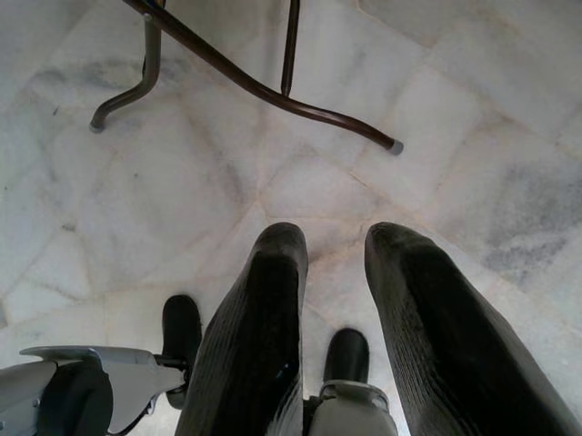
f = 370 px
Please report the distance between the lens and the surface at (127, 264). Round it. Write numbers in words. seventy-three centimetres
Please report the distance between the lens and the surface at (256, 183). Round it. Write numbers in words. seventy-two centimetres
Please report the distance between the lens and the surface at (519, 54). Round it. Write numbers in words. seventy centimetres
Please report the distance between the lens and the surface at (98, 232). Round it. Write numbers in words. seventy-five centimetres
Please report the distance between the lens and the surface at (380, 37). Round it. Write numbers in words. seventy-four centimetres
